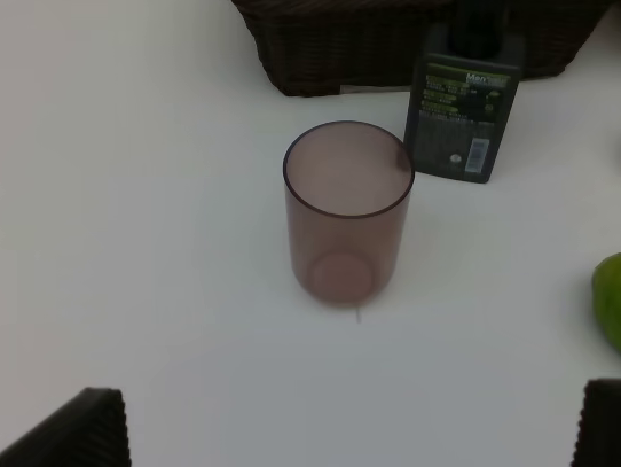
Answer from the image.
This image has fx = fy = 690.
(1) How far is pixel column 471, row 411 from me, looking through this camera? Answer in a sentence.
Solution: Relative to the camera, pixel column 471, row 411 sits at a depth of 0.380 metres.
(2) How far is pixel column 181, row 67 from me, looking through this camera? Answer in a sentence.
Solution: Relative to the camera, pixel column 181, row 67 sits at a depth of 0.549 metres.
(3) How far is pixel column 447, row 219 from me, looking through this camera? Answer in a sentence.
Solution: Relative to the camera, pixel column 447, row 219 sits at a depth of 0.464 metres.
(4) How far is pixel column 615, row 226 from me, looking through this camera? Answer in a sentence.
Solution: Relative to the camera, pixel column 615, row 226 sits at a depth of 0.463 metres.
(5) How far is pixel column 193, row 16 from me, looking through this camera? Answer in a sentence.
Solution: Relative to the camera, pixel column 193, row 16 sits at a depth of 0.588 metres.
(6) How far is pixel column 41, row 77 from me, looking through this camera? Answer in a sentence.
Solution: Relative to the camera, pixel column 41, row 77 sits at a depth of 0.537 metres.
